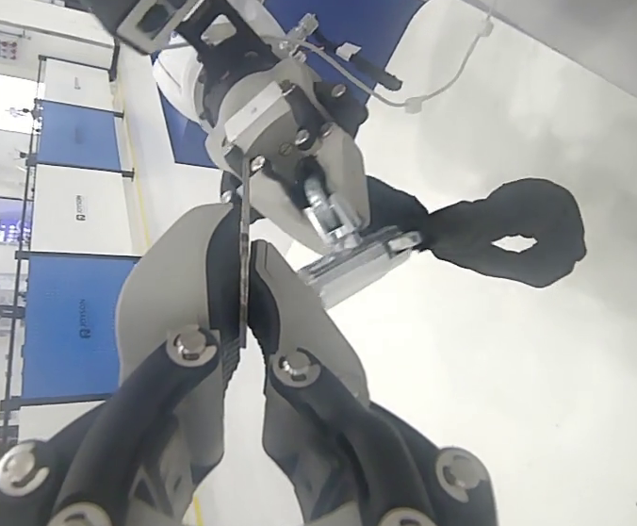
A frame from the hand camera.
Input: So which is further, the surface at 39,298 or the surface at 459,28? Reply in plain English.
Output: Between the surface at 39,298 and the surface at 459,28, the greater distance from the camera belongs to the surface at 39,298.
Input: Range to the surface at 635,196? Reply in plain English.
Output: Judging by eye, the surface at 635,196 is 0.37 meters from the camera.
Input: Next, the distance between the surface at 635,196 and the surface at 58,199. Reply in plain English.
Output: The vector from the surface at 635,196 to the surface at 58,199 has a length of 4.82 meters.
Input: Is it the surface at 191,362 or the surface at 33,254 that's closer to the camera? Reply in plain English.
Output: Of the two, the surface at 191,362 and the surface at 33,254, the one nearest the camera is the surface at 191,362.
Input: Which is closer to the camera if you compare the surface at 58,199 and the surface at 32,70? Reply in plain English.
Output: Between the surface at 32,70 and the surface at 58,199, the nearer to the camera turns out to be the surface at 58,199.
